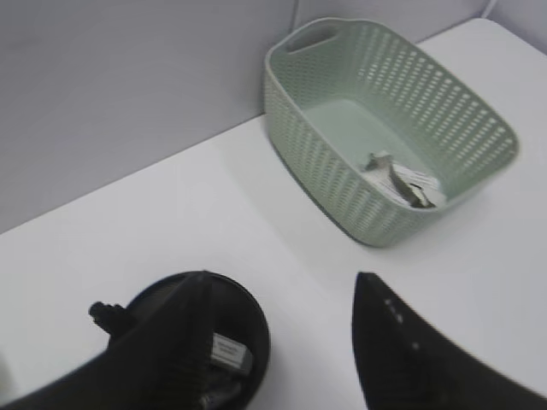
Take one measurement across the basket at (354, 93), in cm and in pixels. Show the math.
Real size ~ 16.6 cm
Edge pixels: (298, 180), (440, 66)
Apparent size = sqrt((440 - 298)**2 + (180 - 66)**2) = 182 px
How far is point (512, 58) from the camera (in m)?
0.559
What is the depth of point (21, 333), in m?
0.294
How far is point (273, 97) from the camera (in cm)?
35.6
